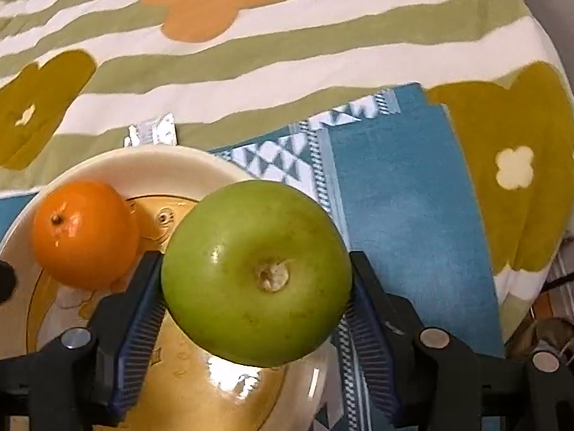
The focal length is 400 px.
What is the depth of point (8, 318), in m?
0.196
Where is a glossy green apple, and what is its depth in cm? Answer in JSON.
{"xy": [256, 274], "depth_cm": 9.3}
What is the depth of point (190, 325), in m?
0.094
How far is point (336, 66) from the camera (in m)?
0.490
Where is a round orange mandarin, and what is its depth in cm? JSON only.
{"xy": [85, 233], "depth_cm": 17.9}
